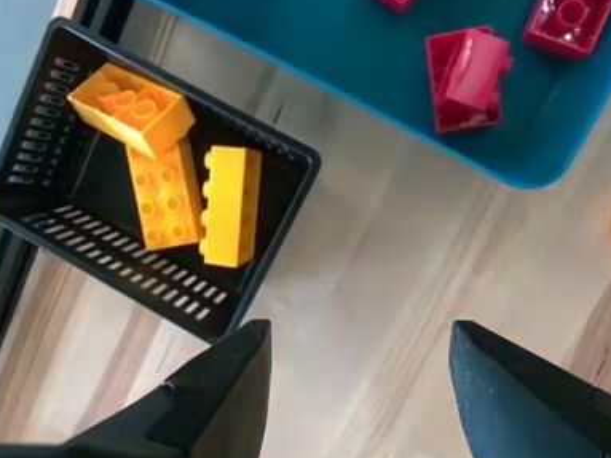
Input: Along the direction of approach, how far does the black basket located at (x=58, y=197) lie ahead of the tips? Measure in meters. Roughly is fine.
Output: Around 0.21 m.
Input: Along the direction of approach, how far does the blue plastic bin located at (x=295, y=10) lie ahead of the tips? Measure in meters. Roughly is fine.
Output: Around 0.22 m.
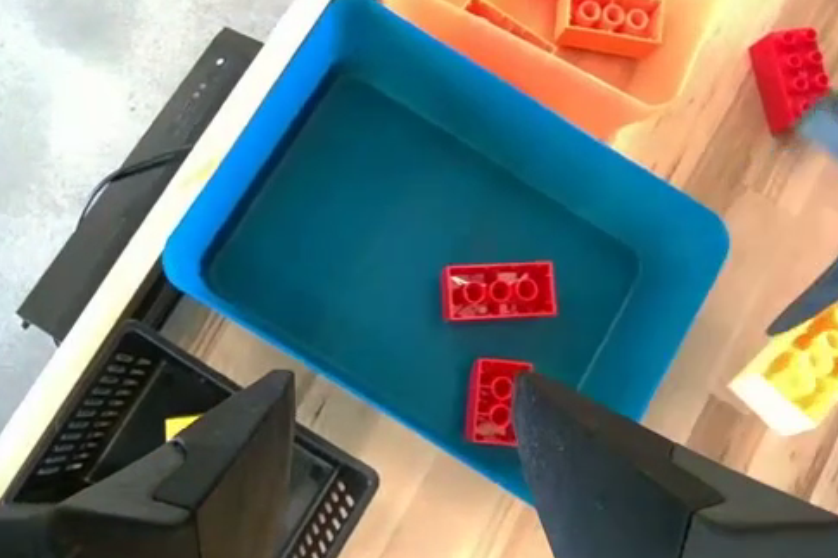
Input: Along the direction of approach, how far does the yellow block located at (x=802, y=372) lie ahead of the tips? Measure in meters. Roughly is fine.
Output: Around 0.14 m.
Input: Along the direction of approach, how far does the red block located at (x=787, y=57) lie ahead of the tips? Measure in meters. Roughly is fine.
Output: Around 0.30 m.
